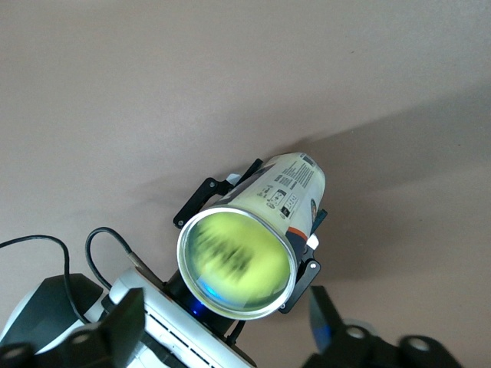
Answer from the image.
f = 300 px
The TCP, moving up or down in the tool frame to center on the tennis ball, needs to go 9mm up.
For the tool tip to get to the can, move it 7mm right, 19mm up and 18mm forward.
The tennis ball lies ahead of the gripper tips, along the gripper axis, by 18mm.
